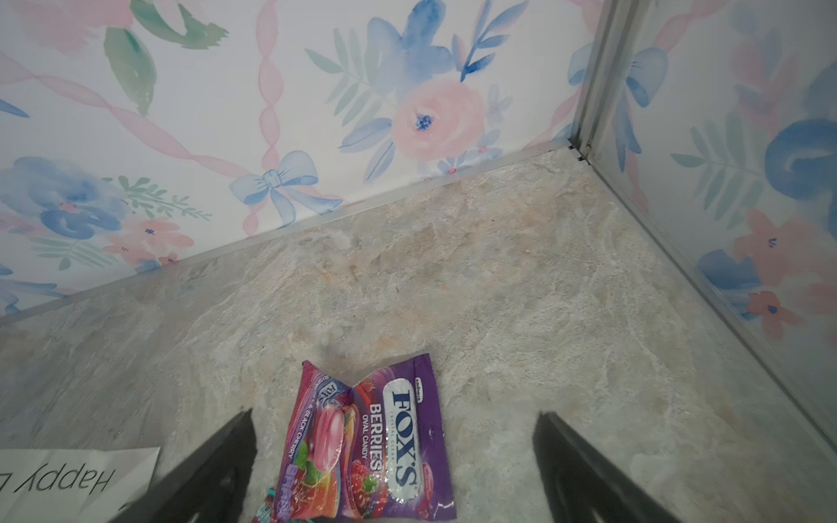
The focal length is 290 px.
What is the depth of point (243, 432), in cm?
8.1
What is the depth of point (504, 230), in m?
0.404
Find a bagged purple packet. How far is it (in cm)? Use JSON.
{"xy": [364, 462], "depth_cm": 26.6}
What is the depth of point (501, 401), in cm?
29.8
